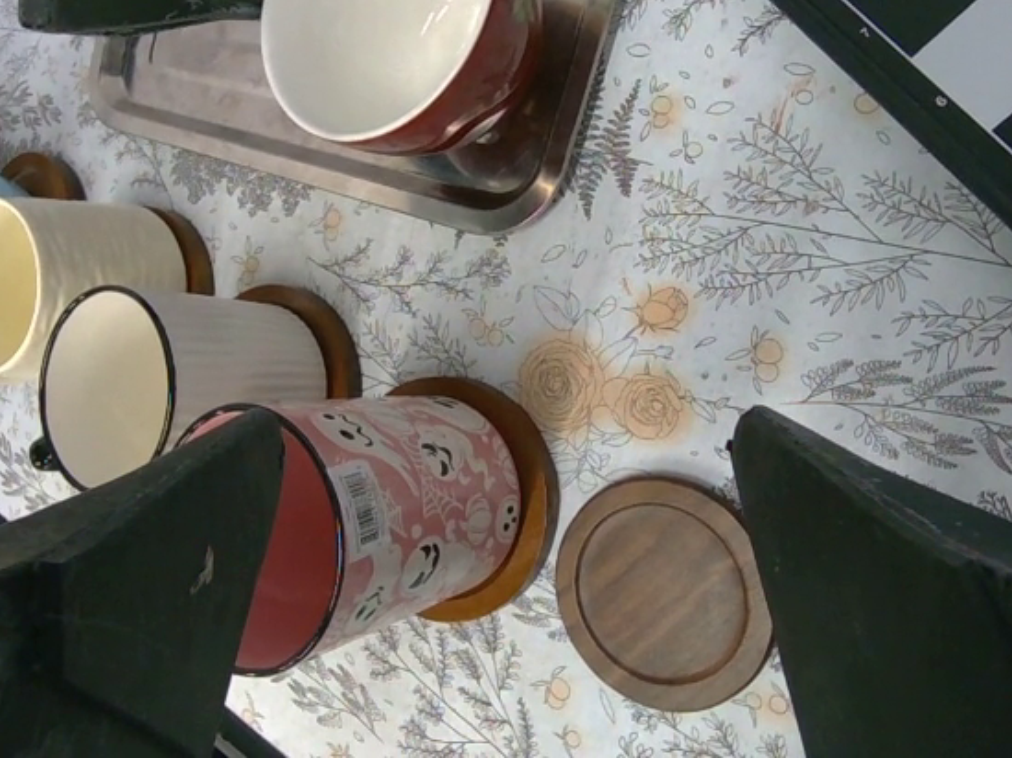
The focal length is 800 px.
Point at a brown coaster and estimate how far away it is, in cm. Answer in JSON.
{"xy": [663, 609], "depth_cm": 30.9}
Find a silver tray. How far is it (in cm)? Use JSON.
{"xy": [181, 91], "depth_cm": 47.3}
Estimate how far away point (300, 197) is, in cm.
42.2
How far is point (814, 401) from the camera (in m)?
0.29
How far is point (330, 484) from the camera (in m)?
0.24
